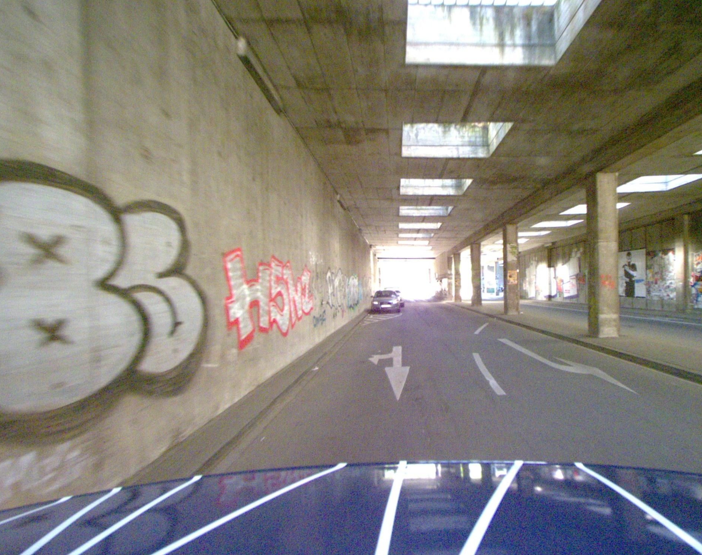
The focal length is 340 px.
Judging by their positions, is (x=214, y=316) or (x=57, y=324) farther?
(x=214, y=316)

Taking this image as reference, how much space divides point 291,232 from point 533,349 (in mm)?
6331

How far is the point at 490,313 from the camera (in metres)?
16.4

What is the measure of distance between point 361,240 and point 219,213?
16798mm

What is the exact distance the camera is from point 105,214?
2.88m

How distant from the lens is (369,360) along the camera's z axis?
25.9 feet

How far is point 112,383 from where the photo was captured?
2875 mm

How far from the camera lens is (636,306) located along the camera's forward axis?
16.8 metres

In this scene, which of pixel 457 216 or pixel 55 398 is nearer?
pixel 55 398

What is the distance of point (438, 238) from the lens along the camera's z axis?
76.9 feet

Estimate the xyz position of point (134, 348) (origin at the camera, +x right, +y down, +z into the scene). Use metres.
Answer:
(-1.72, 0.59, 3.07)

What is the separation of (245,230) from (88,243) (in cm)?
255

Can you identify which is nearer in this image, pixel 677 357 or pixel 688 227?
pixel 677 357

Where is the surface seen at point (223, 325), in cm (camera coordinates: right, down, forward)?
(-153, 60, 452)

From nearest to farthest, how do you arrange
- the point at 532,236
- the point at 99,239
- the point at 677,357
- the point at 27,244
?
the point at 27,244
the point at 99,239
the point at 677,357
the point at 532,236

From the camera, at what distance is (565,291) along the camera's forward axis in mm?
25040

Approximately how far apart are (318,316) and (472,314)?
1080 cm

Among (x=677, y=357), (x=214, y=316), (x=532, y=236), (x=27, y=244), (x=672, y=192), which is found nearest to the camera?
(x=27, y=244)

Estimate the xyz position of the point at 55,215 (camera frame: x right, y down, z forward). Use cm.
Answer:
(-184, -39, 251)

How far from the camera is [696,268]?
13.0 meters

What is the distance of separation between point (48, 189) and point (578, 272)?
27842 millimetres

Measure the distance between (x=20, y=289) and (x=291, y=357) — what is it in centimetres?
512

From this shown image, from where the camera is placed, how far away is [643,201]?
1230 centimetres
